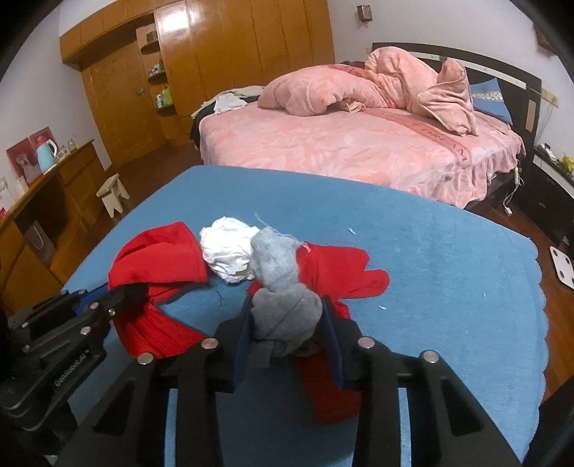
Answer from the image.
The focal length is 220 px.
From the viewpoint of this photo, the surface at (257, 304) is 10.6 centimeters away.
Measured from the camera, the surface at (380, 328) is 13.5 centimeters away.
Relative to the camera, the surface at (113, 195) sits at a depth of 134.0 centimeters.
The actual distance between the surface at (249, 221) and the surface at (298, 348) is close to 15.7 centimeters.
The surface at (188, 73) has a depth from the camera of 183.8 centimeters.
